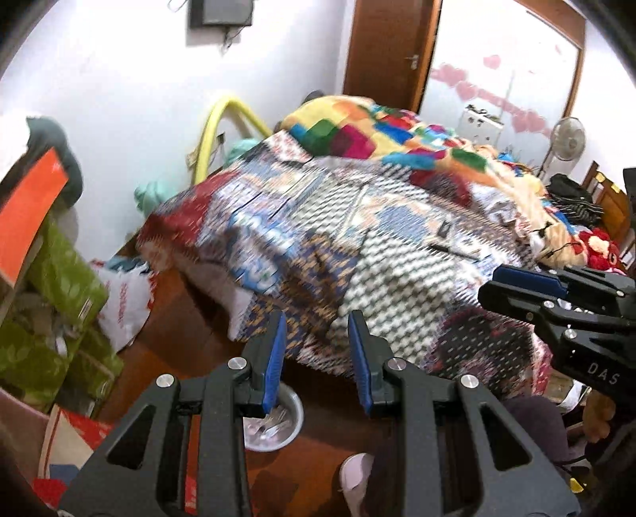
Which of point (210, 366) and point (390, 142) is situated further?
point (390, 142)

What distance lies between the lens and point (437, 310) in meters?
0.401

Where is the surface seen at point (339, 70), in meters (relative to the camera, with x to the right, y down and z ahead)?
(0.247, -2.251, 2.315)

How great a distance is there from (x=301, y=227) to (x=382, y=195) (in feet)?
0.807

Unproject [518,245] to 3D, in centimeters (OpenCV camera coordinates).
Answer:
(60.2, -3.4, 55.1)

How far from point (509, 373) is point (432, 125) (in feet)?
4.191

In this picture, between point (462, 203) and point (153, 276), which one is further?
point (153, 276)

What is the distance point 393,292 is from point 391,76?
2861 millimetres

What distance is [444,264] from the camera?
436 mm

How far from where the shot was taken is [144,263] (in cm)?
85.0

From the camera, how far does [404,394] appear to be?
0.208 ft

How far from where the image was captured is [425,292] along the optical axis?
403mm

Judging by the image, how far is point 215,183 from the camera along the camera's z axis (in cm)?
47.0

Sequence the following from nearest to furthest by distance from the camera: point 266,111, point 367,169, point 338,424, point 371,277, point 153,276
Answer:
point 371,277 < point 338,424 < point 367,169 < point 153,276 < point 266,111

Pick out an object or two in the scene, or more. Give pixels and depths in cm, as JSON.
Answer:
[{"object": "patchwork-quilted bed", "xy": [358, 223], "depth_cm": 49.8}]

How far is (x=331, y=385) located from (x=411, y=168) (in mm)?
724

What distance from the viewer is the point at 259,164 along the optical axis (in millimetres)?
580

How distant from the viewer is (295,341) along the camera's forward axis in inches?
17.67
